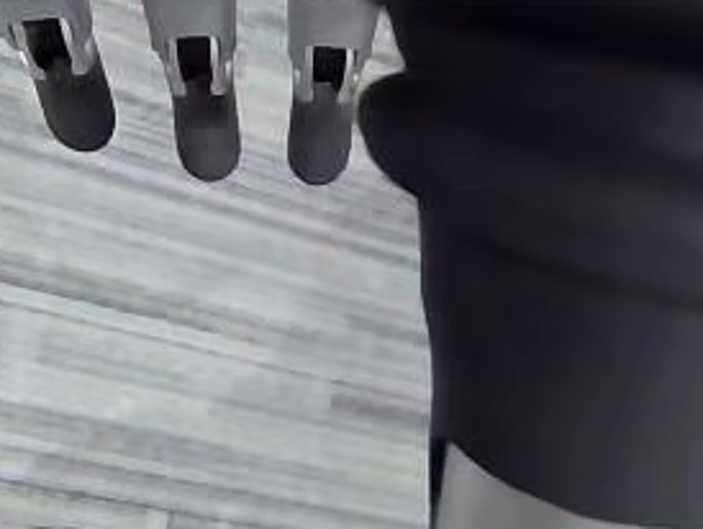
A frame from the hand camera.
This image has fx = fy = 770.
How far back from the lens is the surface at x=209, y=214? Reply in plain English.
The camera's distance to the surface at x=209, y=214 comes out to 648 millimetres.

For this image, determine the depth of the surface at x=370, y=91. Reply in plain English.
The z-distance from the camera to the surface at x=370, y=91 is 66 millimetres.

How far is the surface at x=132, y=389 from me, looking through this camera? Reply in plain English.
The surface at x=132, y=389 appears at a camera distance of 600 millimetres.

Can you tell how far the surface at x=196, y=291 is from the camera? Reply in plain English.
As far as I can tell, the surface at x=196, y=291 is 632 millimetres from the camera.

